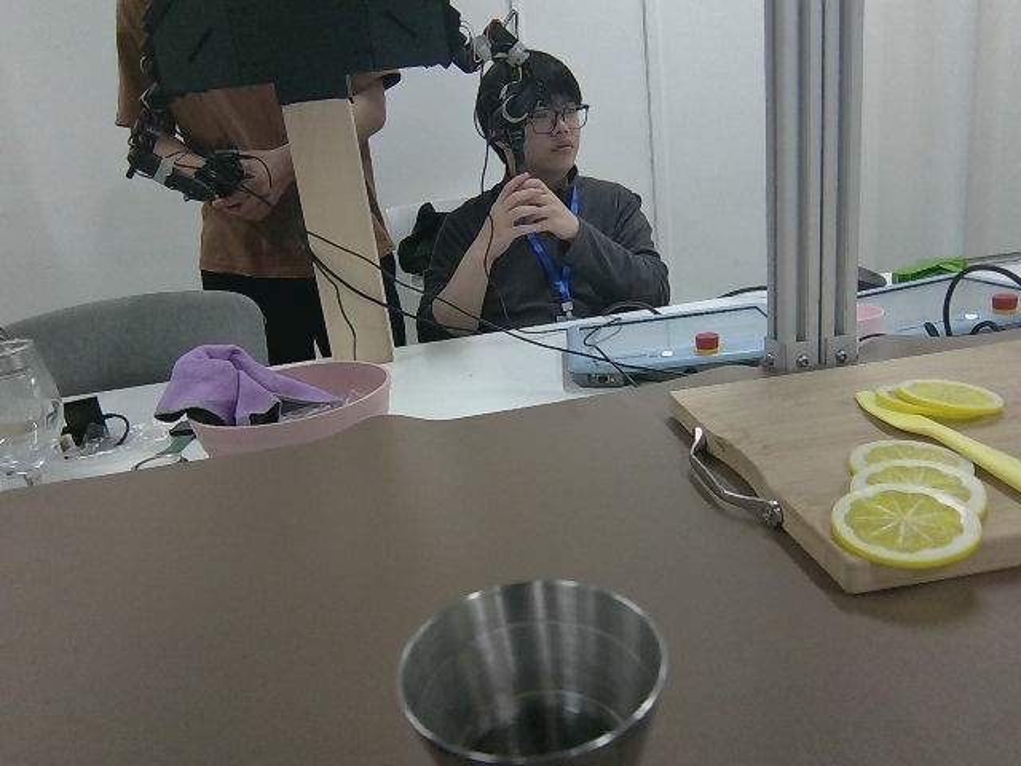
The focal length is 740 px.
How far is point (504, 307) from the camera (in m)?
1.430
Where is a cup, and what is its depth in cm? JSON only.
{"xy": [540, 671], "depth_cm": 15.1}
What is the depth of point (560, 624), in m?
0.151
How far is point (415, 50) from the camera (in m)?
1.053
